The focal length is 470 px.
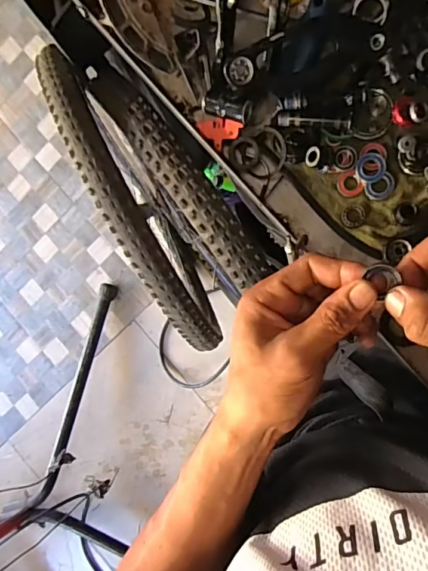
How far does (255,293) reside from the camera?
0.30 meters

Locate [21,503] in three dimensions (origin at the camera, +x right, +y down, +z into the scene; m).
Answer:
(-0.621, 0.716, 1.476)

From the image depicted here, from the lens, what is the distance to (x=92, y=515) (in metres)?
1.43

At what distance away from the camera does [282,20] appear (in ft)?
1.61

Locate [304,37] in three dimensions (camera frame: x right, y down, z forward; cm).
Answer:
(9.4, -24.7, 50.8)

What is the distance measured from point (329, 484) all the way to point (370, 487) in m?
0.04

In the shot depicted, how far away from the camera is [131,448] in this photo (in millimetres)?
1450

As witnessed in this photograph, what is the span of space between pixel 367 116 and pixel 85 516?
1.41 m

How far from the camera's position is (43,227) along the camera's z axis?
5.112ft

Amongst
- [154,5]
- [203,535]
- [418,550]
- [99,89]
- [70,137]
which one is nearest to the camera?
[418,550]

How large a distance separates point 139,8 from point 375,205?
301 mm

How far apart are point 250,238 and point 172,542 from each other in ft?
1.68

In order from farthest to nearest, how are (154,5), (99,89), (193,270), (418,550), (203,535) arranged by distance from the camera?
(193,270), (99,89), (154,5), (203,535), (418,550)

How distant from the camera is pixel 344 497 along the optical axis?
30.3cm

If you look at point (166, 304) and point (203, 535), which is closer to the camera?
point (203, 535)

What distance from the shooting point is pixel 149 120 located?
769 millimetres

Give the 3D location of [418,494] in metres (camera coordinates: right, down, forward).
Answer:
(0.133, 0.137, 0.283)

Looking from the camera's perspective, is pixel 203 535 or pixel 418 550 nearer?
pixel 418 550

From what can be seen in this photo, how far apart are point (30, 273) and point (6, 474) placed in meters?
0.66

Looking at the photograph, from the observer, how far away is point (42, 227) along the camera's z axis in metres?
1.56

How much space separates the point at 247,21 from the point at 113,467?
129.3 centimetres

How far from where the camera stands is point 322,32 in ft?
1.67

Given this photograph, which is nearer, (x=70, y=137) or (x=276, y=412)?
(x=276, y=412)
